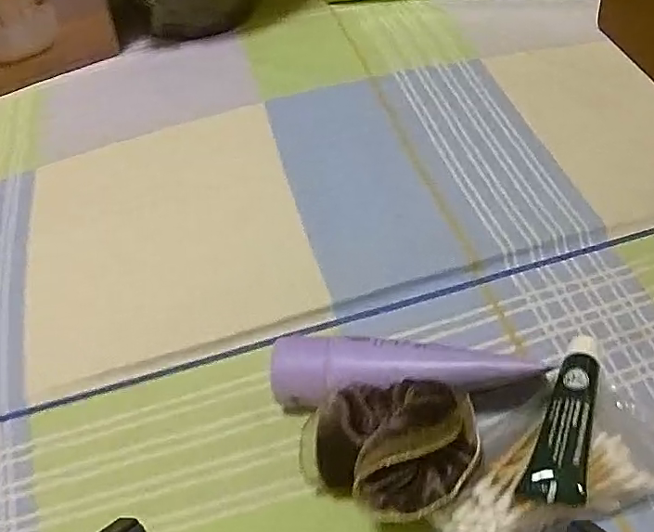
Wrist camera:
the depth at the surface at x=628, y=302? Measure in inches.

12.1 inches.

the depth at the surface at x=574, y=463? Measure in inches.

8.7 inches.

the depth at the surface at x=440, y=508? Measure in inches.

8.9 inches.

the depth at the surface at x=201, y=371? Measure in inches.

11.7 inches.

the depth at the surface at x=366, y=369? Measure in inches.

10.2 inches.

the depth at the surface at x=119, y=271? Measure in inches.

13.3 inches.

